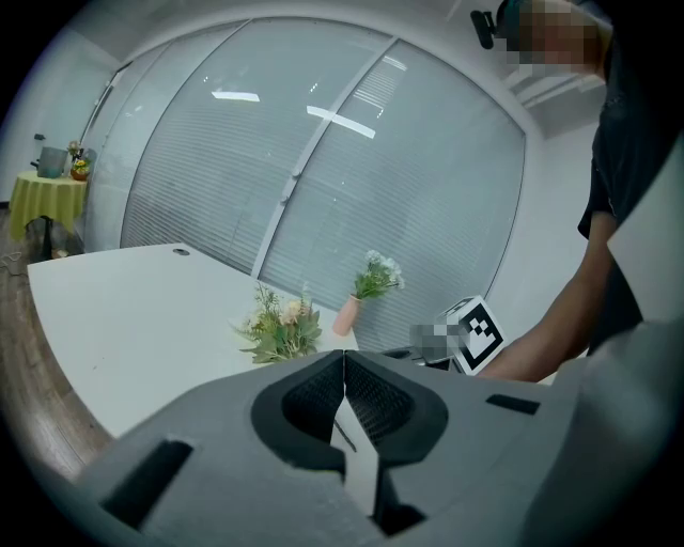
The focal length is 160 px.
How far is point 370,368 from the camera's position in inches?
3.13

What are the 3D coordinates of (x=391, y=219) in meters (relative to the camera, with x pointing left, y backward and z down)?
(-0.193, -0.602, -0.207)

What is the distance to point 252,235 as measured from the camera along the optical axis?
57.9 centimetres

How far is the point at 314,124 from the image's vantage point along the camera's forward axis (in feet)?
1.669

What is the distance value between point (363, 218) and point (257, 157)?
49.9cm

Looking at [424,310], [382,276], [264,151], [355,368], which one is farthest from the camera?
[424,310]

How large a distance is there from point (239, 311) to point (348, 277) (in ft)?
1.316

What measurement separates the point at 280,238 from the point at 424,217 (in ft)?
1.929

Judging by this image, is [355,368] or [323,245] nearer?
[355,368]

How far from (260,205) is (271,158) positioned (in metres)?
0.196

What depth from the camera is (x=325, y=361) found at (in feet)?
0.289

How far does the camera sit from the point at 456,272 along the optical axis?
0.660 meters

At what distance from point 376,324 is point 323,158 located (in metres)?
0.716

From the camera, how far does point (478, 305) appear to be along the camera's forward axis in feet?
0.468

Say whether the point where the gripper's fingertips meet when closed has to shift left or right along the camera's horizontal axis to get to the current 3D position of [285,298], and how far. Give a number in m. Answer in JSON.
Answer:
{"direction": "left", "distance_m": 0.215}

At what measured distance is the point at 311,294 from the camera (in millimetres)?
641

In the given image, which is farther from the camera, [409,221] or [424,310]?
[424,310]

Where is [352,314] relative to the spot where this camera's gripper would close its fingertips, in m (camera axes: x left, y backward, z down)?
(-0.021, -0.370, 0.077)

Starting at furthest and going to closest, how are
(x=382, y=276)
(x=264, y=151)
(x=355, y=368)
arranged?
(x=264, y=151), (x=382, y=276), (x=355, y=368)

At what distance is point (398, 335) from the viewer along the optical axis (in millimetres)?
698

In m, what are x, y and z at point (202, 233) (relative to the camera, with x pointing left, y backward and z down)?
(0.608, -0.561, -0.168)

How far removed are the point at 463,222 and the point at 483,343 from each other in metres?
0.704

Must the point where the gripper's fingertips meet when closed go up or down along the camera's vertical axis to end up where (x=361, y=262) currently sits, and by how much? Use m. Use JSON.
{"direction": "up", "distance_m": 0.092}

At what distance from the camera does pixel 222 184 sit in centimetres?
53.0

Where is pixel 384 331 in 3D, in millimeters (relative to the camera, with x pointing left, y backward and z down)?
(-188, -688, 270)

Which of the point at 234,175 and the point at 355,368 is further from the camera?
the point at 234,175

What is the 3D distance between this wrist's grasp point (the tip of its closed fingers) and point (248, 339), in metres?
0.310
